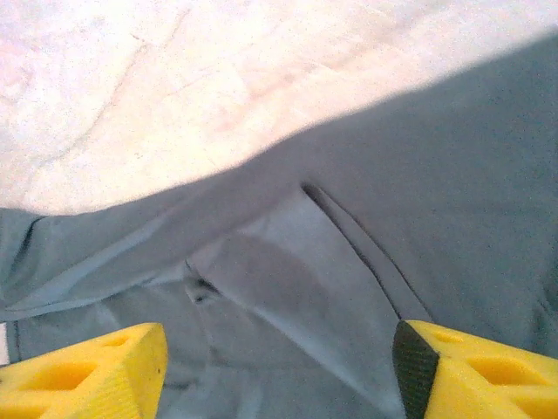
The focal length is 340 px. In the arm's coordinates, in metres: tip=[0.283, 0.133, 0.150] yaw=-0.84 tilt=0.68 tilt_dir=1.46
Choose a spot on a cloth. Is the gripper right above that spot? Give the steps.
Cloth: at (280, 266)
Where the gripper would land: (383, 271)
Error right in the image ≈ -0.073 m
Error up in the image ≈ 0.000 m
Image right, in the arm's axes = (cos(yaw), sin(yaw)) = (cos(-0.84), sin(-0.84)) = (0.667, -0.745)
Image up, in the arm's axes = (-sin(yaw), cos(yaw)) = (0.745, 0.667)
Move = error right × image right + error up × image up = -0.073 × (0.667, -0.745) + 0.000 × (0.745, 0.667) = (-0.049, 0.054) m
Goal = tip + move = (0.283, 0.133) + (-0.049, 0.054) = (0.234, 0.187) m
Distance to move = √((-0.049)² + 0.054²) = 0.073 m
Lined up (within 0.02 m)? 0.073 ≥ 0.02, so no
